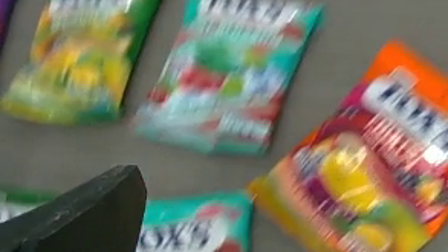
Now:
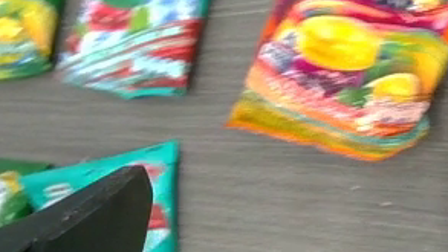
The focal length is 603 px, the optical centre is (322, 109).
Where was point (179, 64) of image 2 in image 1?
[266, 126]
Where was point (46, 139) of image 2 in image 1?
hidden
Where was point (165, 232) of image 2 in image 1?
out of view
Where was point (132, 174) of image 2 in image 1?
on the gripper
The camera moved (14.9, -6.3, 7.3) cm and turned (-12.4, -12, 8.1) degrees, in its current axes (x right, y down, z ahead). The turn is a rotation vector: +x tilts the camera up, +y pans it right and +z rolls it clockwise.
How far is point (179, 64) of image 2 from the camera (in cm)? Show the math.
In image 1: (266, 126)
Lens distortion: small
Corrected for the turn = (266, 126) rotated by (12.4, 12, -8.1) degrees = (387, -7)
Shift in x = 387 - 179 = 208 px
Pixels from centre = 387 - 322 = 65 px
Depth = (focal length · move right - pixels from centre · move ahead) / shift = (603 · 14.9 - 65 · 7.3) / 208 = (8984.7 - 474.5) / 208 = 8510.2 / 208 = 40.9 cm
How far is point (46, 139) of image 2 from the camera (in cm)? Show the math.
In image 1: hidden, so can't triangulate
Depth ≈ 48.5 cm
